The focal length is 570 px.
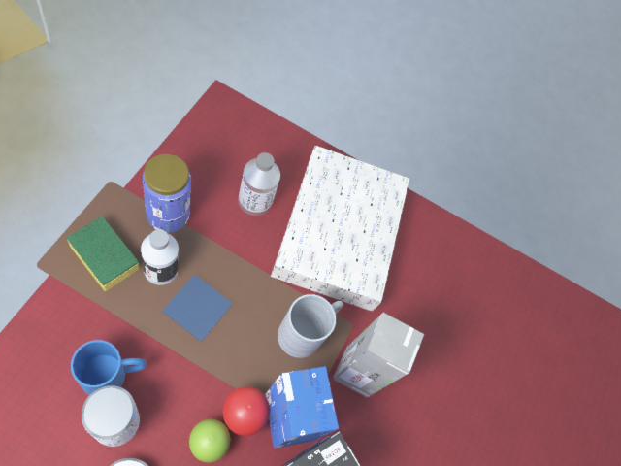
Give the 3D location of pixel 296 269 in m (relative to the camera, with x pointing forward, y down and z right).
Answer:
(1.016, 0.065, -0.025)

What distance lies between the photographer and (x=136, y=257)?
1.02 metres

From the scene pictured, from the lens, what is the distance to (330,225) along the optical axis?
1068mm

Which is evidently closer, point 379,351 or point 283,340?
point 379,351

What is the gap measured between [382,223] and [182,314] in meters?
0.41

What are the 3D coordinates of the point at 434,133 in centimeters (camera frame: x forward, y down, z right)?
(220.8, -38.2, 47.4)

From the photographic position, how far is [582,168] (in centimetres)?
228.7

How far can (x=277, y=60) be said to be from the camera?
86.76 inches

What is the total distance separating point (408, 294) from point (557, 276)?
13.23 inches

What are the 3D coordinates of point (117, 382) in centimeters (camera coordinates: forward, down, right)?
(88.3, 23.3, -30.1)

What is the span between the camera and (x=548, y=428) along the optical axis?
41.29 inches

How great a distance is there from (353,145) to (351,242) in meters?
1.10

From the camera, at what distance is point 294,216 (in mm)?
1061

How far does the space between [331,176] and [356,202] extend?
72mm

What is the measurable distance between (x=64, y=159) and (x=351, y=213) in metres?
1.17

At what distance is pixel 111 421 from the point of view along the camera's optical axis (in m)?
0.80

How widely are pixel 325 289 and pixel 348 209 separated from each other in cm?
16.3

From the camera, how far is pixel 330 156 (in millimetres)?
1136

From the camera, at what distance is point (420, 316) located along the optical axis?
1.09 metres
